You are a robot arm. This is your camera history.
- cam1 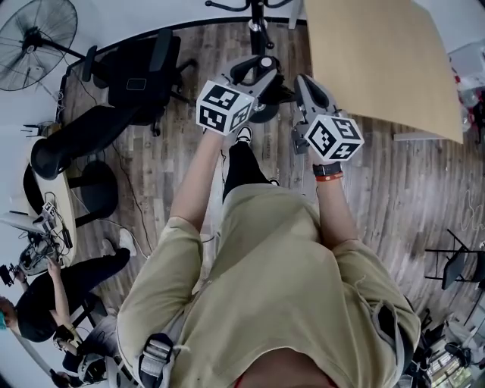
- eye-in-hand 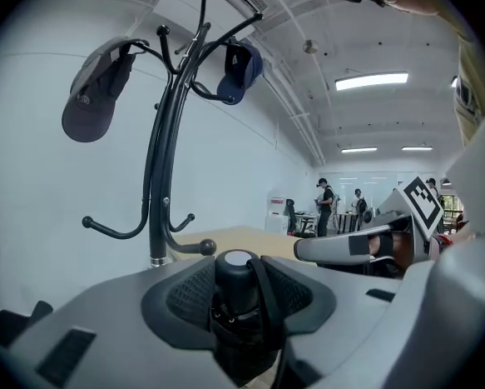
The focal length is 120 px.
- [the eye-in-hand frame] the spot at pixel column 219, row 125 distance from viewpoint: 1.37 metres
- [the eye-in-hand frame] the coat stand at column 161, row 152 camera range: 0.20 metres
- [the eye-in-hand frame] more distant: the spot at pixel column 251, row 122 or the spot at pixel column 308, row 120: The spot at pixel column 308, row 120
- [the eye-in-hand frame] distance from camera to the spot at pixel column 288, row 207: 2.96 metres
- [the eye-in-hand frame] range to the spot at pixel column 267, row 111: 2.25 metres
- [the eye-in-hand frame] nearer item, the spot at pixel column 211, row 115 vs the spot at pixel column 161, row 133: The spot at pixel column 161, row 133
